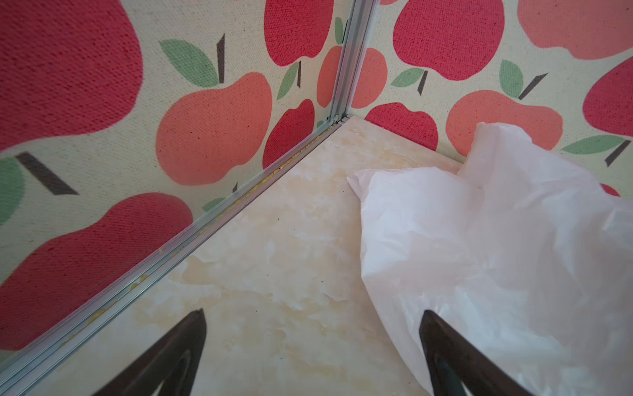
<question>Estimate the distance between the camera and pixel (113, 135). Measure in millimeters. Just the number.</question>
<answer>192</answer>
<question>the depth at pixel (376, 99)? Measure in millimeters. Just the number.</question>
<answer>546</answer>
<question>Between pixel (110, 27) and pixel (113, 135), what's the distance? Measure in millimeters. Just the number.</question>
<answer>77</answer>
<question>is pixel (378, 245) closer than 100 mm to the camera
Write 1 for yes and 0 for no.</question>
<answer>0</answer>
<question>How much farther away does pixel (71, 272) sit than pixel (110, 27)? Measure in millimeters. Just the number.</question>
<answer>55</answer>
<question>Camera distance of pixel (100, 185)? Measure in millimeters. Just the number.</question>
<answer>202</answer>
<question>What depth would a depth sensor at the camera report for pixel (332, 364)? Measure in millimeters. Just the number.</question>
<answer>201</answer>
